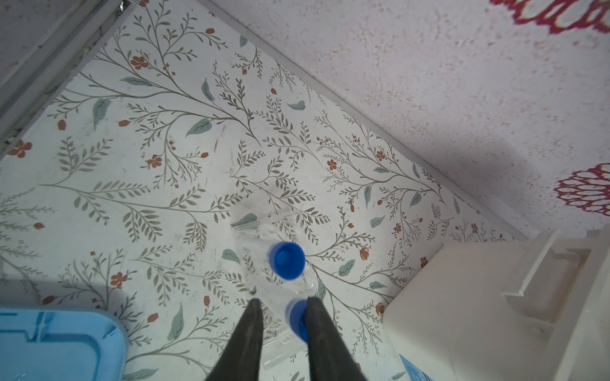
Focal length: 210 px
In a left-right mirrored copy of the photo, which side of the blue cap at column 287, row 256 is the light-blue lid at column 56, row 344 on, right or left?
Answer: right
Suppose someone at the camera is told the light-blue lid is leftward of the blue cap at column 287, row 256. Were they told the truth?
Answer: yes
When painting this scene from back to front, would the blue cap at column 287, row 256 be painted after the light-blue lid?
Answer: yes
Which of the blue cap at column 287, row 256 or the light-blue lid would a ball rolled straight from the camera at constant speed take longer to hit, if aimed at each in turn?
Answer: the light-blue lid
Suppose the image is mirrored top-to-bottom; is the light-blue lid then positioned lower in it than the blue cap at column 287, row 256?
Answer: no
